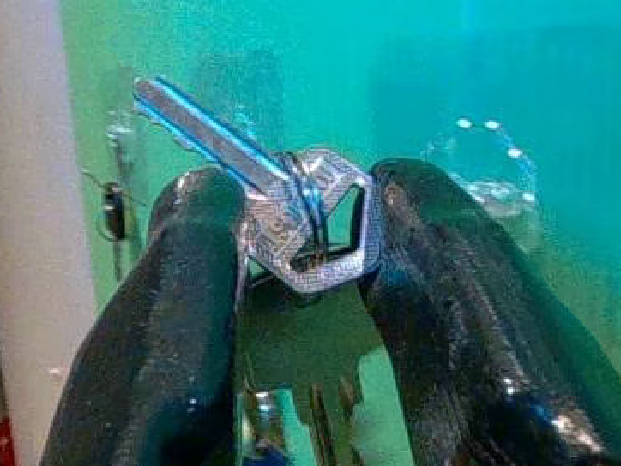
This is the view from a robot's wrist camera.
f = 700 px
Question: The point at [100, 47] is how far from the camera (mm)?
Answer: 287 mm

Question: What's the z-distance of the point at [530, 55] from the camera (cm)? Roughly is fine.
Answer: 10 cm

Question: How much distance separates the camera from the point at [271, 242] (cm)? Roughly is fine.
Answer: 10 cm

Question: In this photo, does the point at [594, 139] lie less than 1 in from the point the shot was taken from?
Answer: no

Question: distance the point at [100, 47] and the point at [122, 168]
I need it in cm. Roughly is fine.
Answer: 6 cm

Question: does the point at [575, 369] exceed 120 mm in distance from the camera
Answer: no

